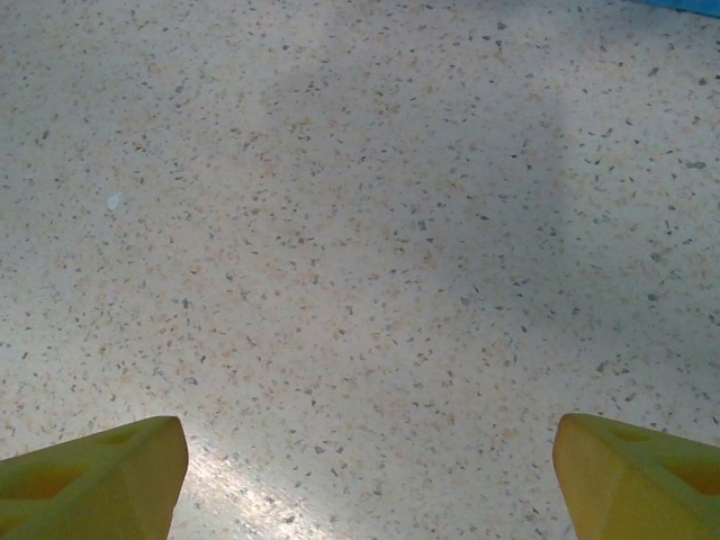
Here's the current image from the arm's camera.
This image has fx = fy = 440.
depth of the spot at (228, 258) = 9 inches
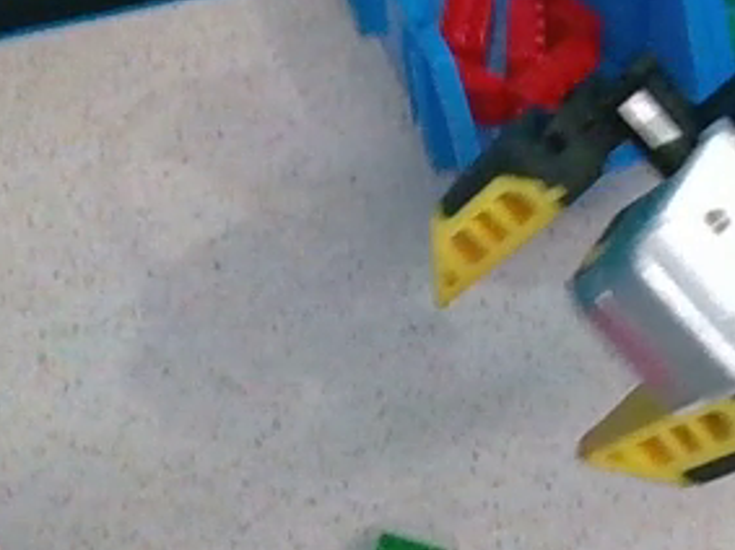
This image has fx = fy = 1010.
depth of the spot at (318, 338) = 22 inches
